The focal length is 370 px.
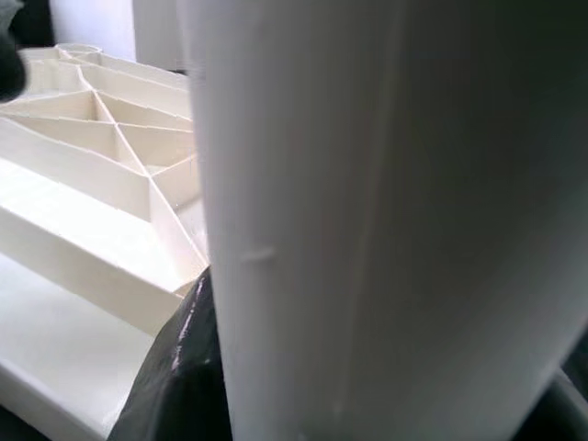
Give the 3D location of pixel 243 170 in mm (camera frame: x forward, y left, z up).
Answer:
(48, 6, 6)

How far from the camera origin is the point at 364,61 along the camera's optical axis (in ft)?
0.13

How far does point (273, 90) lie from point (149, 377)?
0.157ft

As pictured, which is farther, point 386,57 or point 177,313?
point 177,313

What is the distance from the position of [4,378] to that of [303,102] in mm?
170

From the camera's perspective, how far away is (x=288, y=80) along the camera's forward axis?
0.04 m

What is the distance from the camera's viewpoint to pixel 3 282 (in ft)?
0.59

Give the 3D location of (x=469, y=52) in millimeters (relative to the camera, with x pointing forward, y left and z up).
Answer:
(38, -18, 17)

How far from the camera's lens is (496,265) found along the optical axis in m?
0.05

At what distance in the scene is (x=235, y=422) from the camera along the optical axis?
2.41 inches

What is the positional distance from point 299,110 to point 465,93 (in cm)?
1.8

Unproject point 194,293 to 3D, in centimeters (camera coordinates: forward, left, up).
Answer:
(6.7, 1.8, -1.4)

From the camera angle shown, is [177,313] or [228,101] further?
[177,313]

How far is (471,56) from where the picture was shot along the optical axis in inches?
1.52

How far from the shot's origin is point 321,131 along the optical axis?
0.04m

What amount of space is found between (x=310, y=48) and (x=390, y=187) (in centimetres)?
1.8

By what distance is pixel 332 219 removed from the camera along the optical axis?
0.05 m

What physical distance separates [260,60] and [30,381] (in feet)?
0.53

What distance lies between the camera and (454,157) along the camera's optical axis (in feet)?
0.14

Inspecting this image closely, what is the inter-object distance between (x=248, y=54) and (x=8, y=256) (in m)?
0.22
